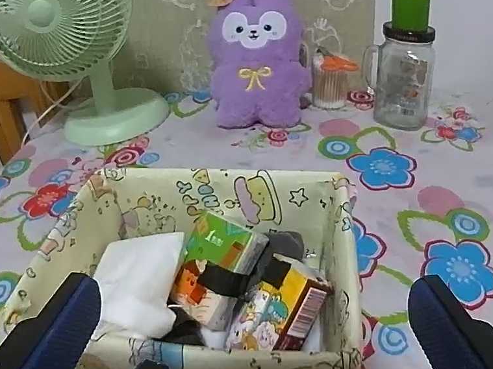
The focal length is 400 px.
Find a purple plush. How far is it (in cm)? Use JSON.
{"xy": [254, 34], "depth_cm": 53.1}
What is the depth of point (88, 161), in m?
0.514
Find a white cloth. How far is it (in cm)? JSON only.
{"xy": [135, 272], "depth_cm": 24.2}
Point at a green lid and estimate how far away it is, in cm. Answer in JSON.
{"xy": [410, 8], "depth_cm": 45.1}
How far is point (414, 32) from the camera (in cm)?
46.0
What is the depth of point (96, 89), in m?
0.568
